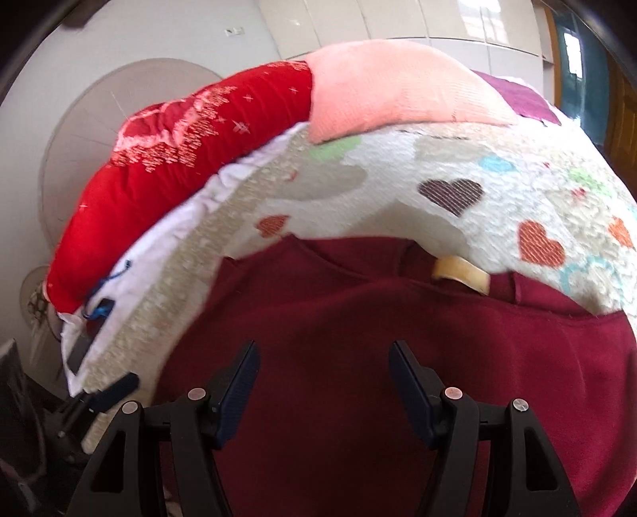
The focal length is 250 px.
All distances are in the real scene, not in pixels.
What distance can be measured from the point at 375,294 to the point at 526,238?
0.170m

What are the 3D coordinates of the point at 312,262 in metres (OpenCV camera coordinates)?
(-0.006, -0.016, 0.201)

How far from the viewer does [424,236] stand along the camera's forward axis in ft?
0.697

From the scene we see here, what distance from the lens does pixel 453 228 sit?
0.209 meters

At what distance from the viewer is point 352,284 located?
181mm

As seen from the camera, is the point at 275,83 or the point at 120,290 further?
the point at 275,83

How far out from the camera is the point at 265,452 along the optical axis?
121 millimetres

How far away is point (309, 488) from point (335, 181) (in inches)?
12.91

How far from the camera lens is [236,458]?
0.396 ft

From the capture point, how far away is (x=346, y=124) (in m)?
0.357

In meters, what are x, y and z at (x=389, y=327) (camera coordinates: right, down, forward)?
(0.044, 0.028, 0.151)

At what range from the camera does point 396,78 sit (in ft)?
0.966

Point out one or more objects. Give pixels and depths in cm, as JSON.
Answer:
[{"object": "maroon garment", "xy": [358, 318], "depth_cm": 15.9}]

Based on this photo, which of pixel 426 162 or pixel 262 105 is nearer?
pixel 426 162

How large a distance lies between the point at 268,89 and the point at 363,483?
2.180 ft

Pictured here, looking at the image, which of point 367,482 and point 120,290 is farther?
point 120,290

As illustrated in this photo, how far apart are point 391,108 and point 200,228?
0.371m

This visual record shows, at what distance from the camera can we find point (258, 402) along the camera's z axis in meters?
0.140
